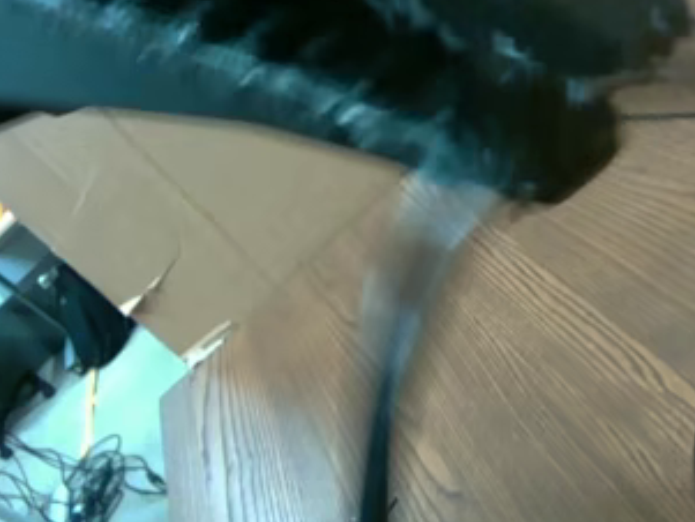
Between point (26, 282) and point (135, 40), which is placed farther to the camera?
point (26, 282)

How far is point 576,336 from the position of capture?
1.799 ft

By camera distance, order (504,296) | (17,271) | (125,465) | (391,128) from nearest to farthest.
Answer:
(391,128)
(504,296)
(125,465)
(17,271)

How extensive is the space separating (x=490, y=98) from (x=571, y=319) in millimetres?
514

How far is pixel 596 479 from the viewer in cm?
45.2

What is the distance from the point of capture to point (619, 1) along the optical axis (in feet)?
0.20

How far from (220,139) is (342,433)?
14.72 inches

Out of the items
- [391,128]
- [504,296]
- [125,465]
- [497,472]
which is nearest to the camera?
[391,128]

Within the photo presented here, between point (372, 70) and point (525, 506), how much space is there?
17.70 inches

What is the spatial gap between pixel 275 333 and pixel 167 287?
146 mm

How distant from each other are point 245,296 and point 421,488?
44.2 cm

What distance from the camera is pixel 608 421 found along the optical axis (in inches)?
18.74

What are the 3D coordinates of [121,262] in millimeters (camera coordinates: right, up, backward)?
(-256, -3, -873)

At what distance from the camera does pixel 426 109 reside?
0.07 metres

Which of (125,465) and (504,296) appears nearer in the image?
(504,296)

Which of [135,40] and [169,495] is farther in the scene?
[169,495]

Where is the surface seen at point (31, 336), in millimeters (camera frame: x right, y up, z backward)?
(-1519, -367, -3695)

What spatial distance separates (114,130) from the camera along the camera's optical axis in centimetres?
81.8

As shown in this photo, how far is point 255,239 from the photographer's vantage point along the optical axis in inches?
35.67

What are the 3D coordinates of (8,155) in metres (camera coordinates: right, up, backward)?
(-0.348, 0.107, -0.799)

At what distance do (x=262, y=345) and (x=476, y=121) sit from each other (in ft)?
2.64

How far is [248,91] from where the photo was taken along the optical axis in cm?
7.7

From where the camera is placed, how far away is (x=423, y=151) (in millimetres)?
74
